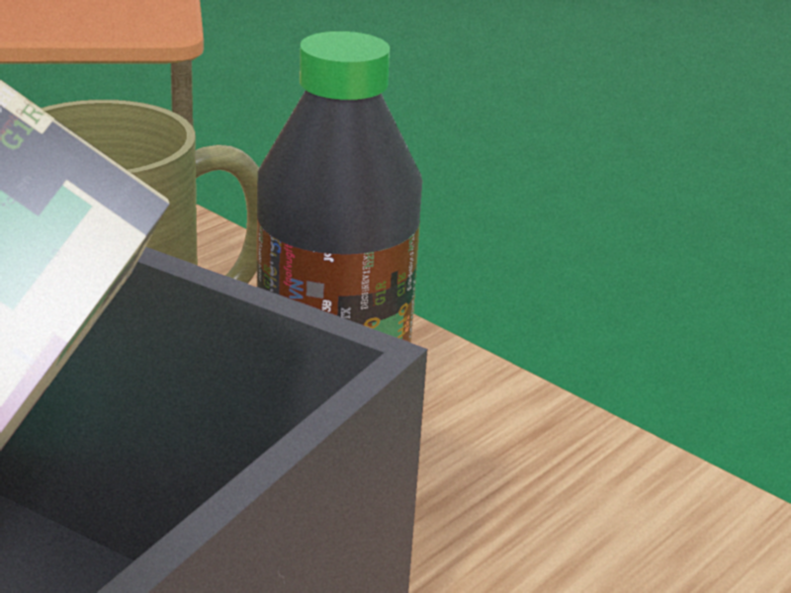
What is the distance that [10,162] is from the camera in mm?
261

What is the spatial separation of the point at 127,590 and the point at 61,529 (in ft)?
0.666

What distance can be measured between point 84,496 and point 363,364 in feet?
0.463

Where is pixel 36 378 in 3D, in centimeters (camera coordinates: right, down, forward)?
(-6.8, 1.5, 25.4)

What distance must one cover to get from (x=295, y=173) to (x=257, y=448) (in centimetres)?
10.3

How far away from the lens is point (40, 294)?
0.258 meters

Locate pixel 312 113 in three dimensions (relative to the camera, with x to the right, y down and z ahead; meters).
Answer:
(-0.028, -0.061, 0.453)

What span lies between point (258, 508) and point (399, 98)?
104.37 inches

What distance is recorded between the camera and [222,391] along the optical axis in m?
0.397

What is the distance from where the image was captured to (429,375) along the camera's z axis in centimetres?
56.9

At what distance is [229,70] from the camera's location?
300.0cm

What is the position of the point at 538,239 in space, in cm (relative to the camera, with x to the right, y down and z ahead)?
(25.0, -10.0, 236.7)

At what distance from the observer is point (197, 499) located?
42.4 cm

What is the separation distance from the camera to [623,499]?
50.3 centimetres

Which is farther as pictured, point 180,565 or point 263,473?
point 263,473

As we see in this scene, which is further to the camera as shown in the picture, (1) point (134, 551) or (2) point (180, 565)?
(1) point (134, 551)

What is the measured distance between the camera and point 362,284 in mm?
467

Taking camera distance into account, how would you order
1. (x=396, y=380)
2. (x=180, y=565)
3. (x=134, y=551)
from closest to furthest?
(x=180, y=565) → (x=396, y=380) → (x=134, y=551)

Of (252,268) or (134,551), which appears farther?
(252,268)

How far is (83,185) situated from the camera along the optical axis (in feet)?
0.866

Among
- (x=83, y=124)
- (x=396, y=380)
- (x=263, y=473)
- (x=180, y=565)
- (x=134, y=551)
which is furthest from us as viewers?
(x=83, y=124)

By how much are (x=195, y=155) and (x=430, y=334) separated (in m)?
0.144

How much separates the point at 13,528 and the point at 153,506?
6.2cm
